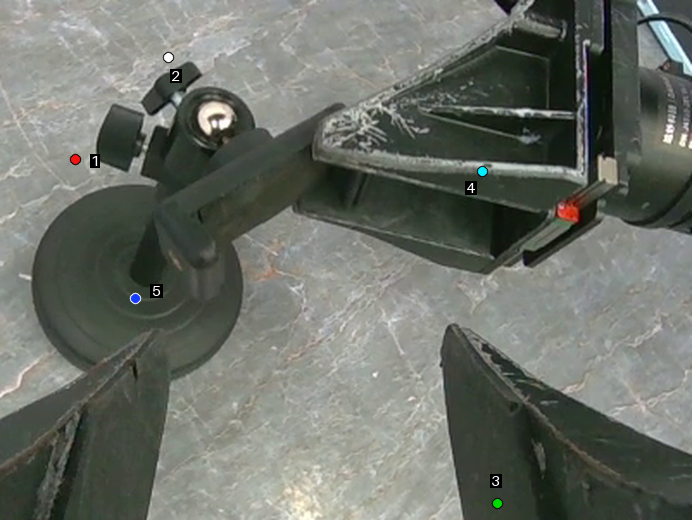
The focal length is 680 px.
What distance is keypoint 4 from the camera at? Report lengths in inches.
8.2 inches.
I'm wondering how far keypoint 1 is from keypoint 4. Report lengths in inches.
10.6 inches.
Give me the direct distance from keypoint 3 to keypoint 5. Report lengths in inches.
11.0 inches.
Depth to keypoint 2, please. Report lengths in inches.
16.9 inches.
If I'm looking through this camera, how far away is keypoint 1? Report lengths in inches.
15.2 inches.
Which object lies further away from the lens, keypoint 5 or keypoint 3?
Keypoint 5.
